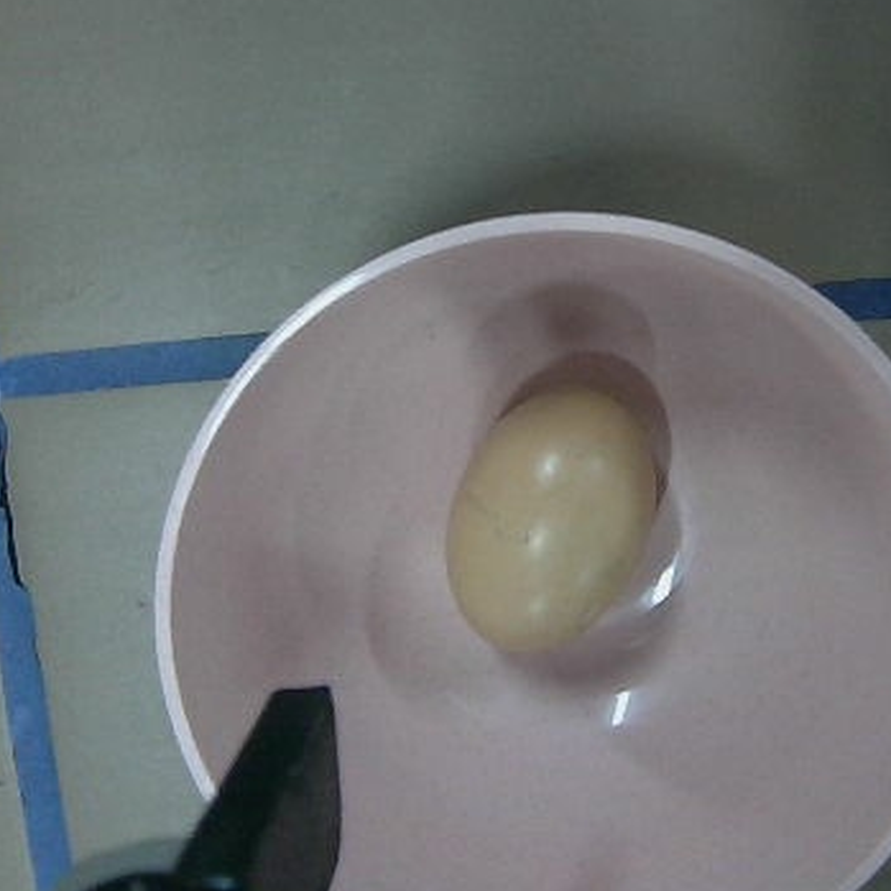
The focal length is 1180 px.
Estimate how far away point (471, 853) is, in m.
0.243
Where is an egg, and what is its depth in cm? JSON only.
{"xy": [557, 488], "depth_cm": 24.8}
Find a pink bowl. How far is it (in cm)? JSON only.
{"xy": [746, 733], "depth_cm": 24.7}
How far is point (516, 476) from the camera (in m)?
0.248
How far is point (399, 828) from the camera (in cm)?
24.2
